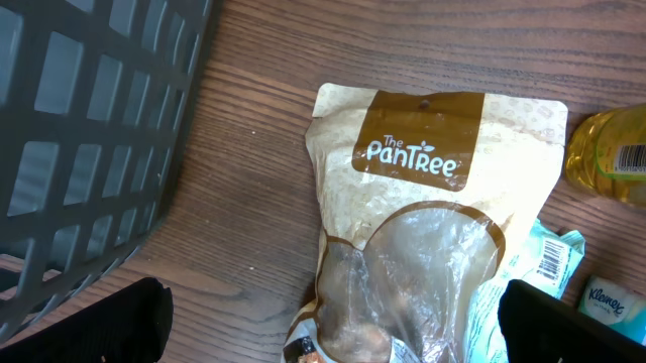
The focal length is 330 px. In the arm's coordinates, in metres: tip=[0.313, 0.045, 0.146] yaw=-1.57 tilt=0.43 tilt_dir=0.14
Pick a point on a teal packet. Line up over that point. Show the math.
Teal packet: pixel (541, 263)
Going straight down, the gripper lands at: (334, 230)
Error right in the image ≈ 0.137 m
Error up in the image ≈ -0.022 m
Image right, in the arm's axes = (cos(yaw), sin(yaw)) = (cos(-1.57), sin(-1.57)) = (0.001, -1.000)
Image up, in the arm's axes = (-sin(yaw), cos(yaw)) = (1.000, 0.001)
Move = error right * image right + error up * image up = 0.137 * (0.001, -1.000) + (-0.022) * (1.000, 0.001) = (-0.022, -0.137) m
Goal = tip + move = (0.313, 0.045) + (-0.022, -0.137) = (0.291, -0.092) m
Length of the move = sqrt((-0.022)^2 + (-0.137)^2) = 0.139 m
Lined up before the move (within 0.02 m)? 0.139 >= 0.02, so no
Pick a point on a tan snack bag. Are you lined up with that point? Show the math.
Tan snack bag: pixel (436, 162)
Going straight down, the gripper lands at: (334, 230)
Error right in the image ≈ 0.060 m
Error up in the image ≈ 0.043 m
Image right, in the arm's axes = (cos(yaw), sin(yaw)) = (cos(-1.57), sin(-1.57)) = (0.001, -1.000)
Image up, in the arm's axes = (-sin(yaw), cos(yaw)) = (1.000, 0.001)
Move = error right * image right + error up * image up = 0.060 * (0.001, -1.000) + 0.043 * (1.000, 0.001) = (0.043, -0.060) m
Goal = tip + move = (0.313, 0.045) + (0.043, -0.060) = (0.356, -0.015) m
Length of the move = sqrt(0.043^2 + (-0.060)^2) = 0.074 m
Lined up (within 0.02 m)? 0.074 >= 0.02, so no
